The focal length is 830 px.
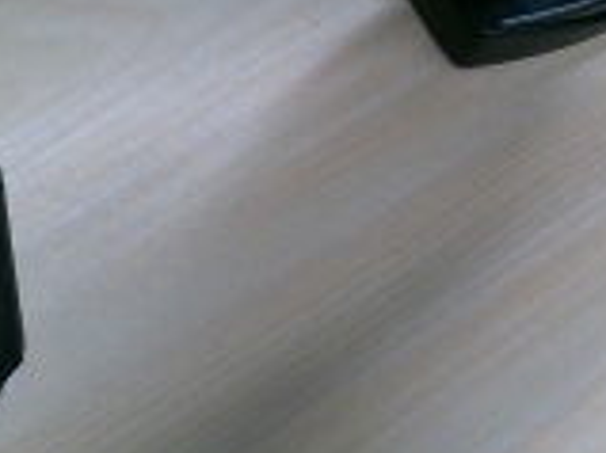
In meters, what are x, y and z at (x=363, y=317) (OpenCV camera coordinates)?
(0.014, 0.020, 0.180)

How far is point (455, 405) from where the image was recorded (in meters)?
0.176

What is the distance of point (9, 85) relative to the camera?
19.1 centimetres

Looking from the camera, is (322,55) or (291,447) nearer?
(291,447)

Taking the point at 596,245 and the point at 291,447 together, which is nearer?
the point at 291,447

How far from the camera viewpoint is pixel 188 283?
0.588ft

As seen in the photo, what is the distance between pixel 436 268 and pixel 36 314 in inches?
3.37

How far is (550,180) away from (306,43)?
0.068 m

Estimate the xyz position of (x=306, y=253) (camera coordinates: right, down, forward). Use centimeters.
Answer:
(0.1, 0.6, 18.4)

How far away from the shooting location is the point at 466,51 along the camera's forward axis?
0.654 feet

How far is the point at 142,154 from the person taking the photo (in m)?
0.189

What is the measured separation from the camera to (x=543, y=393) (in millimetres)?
179

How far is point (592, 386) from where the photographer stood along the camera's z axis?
18.0cm

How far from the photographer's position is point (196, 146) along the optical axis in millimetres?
190

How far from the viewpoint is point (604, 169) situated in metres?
0.199

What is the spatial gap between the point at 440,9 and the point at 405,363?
0.087 meters

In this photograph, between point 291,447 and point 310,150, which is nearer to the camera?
point 291,447

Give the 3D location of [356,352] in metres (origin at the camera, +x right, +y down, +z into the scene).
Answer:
(0.012, 0.027, 0.178)

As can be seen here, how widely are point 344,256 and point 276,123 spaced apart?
0.036 m

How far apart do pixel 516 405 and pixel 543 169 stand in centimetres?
5.8

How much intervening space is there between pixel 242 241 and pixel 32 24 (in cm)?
7.2
